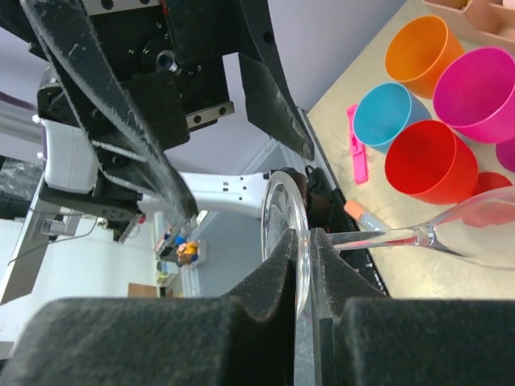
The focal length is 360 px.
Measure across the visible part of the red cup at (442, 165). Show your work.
Physical size: about 9.6 cm
Opposite edges: (391, 145), (476, 179)
Size in pixels = sqrt((476 - 391)^2 + (179 - 145)^2) = 92 px
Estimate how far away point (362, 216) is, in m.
0.599
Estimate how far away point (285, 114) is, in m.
0.225
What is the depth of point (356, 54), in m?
0.756
